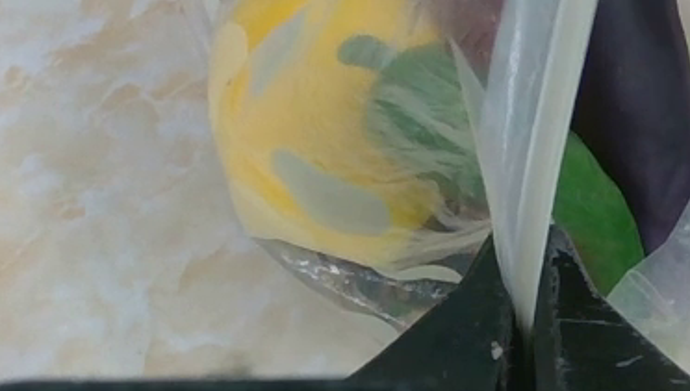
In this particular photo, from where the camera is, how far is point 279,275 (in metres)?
0.32

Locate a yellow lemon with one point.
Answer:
(286, 104)

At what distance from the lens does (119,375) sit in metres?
0.31

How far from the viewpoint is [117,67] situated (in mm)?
321

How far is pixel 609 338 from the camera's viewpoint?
0.09 m

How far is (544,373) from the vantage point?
0.263 ft

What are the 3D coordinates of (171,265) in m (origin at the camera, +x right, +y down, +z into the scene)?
(-0.060, 0.025, 0.314)

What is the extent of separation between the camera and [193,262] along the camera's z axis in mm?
315

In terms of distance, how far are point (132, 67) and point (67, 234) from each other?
0.07m

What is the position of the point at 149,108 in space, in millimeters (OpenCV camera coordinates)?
(-70, -33, 321)

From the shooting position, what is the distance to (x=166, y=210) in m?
0.32

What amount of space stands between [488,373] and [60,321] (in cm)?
25.2

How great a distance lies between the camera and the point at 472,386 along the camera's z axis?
0.253 feet

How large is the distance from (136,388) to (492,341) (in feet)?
0.19
